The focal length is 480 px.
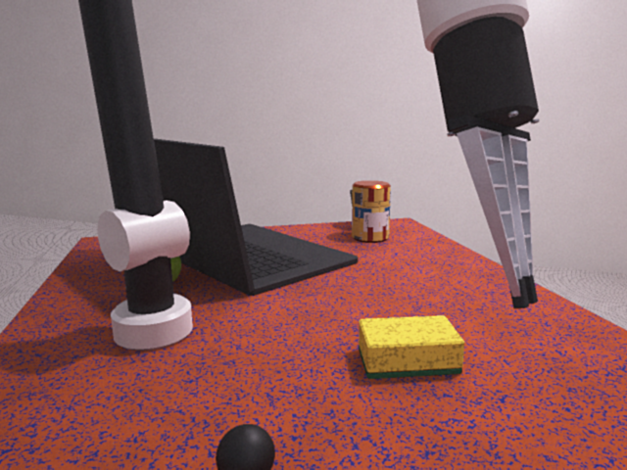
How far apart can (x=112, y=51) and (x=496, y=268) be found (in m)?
0.611

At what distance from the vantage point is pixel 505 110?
24.8cm

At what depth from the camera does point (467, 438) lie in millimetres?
371

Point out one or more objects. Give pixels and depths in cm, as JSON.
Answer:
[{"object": "can", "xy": [370, 211], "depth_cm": 89.6}, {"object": "sponge", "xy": [409, 347], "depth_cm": 44.9}, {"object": "laptop", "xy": [220, 228], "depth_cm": 65.5}]

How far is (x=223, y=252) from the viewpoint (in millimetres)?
673

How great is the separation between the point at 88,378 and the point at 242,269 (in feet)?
0.763

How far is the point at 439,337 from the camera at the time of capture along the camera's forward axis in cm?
46.0

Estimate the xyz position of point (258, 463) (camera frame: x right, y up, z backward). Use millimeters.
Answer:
(-36, -149, -316)

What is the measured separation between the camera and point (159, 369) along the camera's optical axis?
1.585ft

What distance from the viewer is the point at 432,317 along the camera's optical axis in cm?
50.4

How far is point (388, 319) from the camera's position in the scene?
50.1cm

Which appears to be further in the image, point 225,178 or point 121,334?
point 225,178

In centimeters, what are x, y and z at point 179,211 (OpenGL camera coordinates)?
(-14.3, 2.5, -53.0)

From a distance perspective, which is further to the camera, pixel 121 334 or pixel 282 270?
pixel 282 270

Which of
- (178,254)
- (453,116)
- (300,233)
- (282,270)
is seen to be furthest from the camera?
(300,233)

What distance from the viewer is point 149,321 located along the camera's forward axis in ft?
1.681

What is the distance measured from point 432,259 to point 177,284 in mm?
411

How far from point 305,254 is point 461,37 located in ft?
1.896
